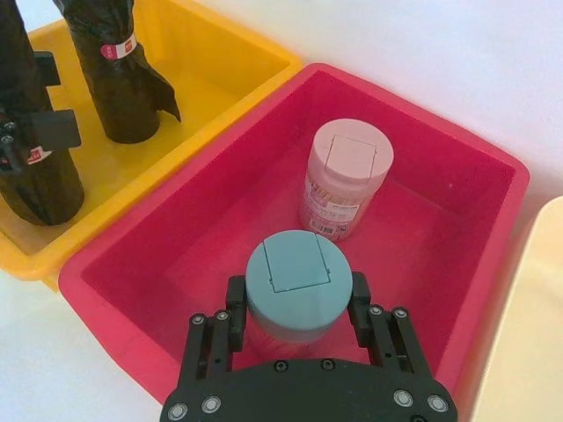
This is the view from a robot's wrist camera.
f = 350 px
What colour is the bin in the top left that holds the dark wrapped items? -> Yellow-orange
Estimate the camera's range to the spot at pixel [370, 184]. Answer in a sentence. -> I'd say 20.4 cm.
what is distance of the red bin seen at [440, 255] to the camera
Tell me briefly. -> Estimated at 26.5 cm.
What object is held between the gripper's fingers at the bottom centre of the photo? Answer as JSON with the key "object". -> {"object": "small jar with a flip-top lid"}
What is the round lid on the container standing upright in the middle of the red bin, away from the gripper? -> The lid on that container is pale pink and has a square flap outlined on its top.
